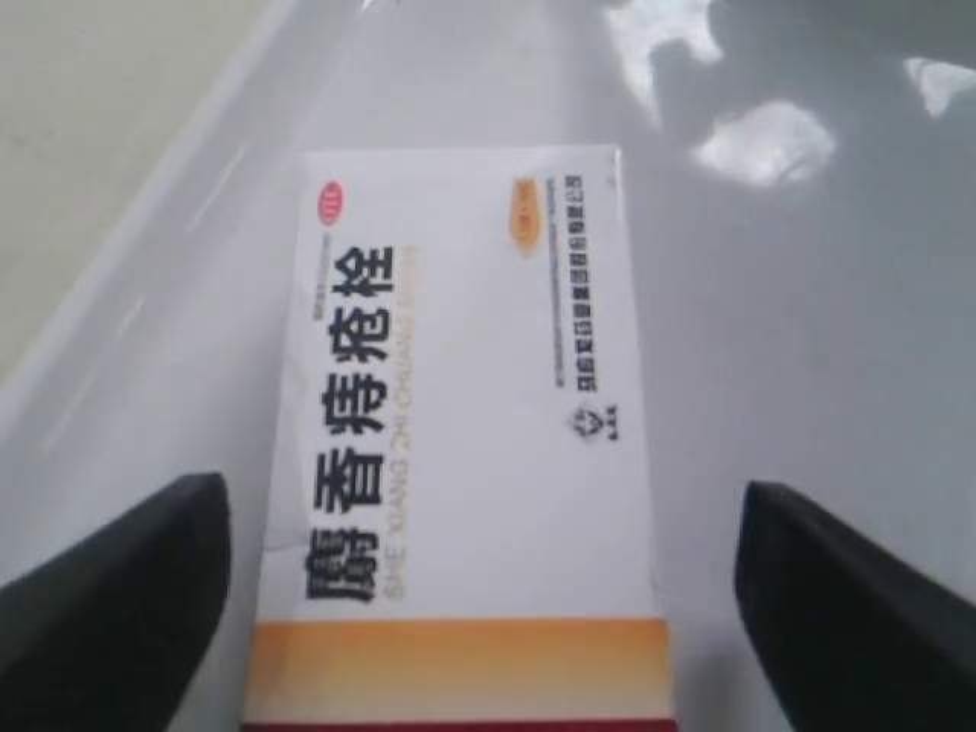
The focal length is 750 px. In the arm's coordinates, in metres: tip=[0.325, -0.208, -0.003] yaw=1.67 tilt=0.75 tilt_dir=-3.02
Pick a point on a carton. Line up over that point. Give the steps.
Carton: pixel (459, 443)
Where the gripper would land: (495, 532)
Gap right in the image: about -0.005 m
Gap up in the image: about 0.013 m
Image right, in the arm's axes = (cos(yaw), sin(yaw)) = (cos(1.67), sin(1.67)) = (-0.099, 0.995)
Image up, in the arm's axes = (-sin(yaw), cos(yaw)) = (-0.995, -0.099)
Move = gap right * image right + gap up * image up = -0.005 * (-0.099, 0.995) + 0.013 * (-0.995, -0.099) = (-0.012, -0.006) m
New position = tip + move = (0.325, -0.208) + (-0.012, -0.006) = (0.313, -0.214) m
Length of the move = sqrt((-0.012)^2 + (-0.006)^2) = 0.013 m
Lined up before the move (within 0.02 m)? 0.013 < 0.02, so yes
